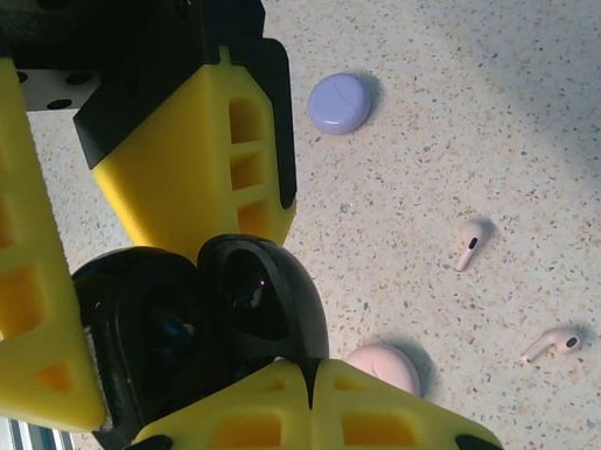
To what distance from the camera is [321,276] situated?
323 millimetres

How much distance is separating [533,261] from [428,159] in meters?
0.10

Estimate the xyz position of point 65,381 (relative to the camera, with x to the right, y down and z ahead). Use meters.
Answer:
(-0.037, 0.025, 0.072)

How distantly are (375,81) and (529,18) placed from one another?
0.12m

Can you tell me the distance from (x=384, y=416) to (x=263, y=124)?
6.3 cm

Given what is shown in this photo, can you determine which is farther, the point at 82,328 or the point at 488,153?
the point at 488,153

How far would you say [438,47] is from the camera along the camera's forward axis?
343 mm

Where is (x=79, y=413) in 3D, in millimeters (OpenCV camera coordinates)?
(-35, 30, 73)

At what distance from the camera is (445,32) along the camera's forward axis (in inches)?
13.57

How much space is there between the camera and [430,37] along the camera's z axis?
13.73 inches

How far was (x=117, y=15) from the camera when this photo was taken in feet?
0.31

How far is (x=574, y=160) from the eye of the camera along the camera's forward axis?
28.1 centimetres

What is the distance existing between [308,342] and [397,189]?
25.1 centimetres

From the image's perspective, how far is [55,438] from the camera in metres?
0.37

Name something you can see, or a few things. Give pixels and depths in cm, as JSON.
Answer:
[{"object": "pink earbuds", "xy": [470, 244], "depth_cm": 27.9}, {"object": "black case", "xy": [198, 328], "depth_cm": 8.6}]

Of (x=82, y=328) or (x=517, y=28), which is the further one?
(x=517, y=28)

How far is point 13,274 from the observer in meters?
0.07

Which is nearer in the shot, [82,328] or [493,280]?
[82,328]
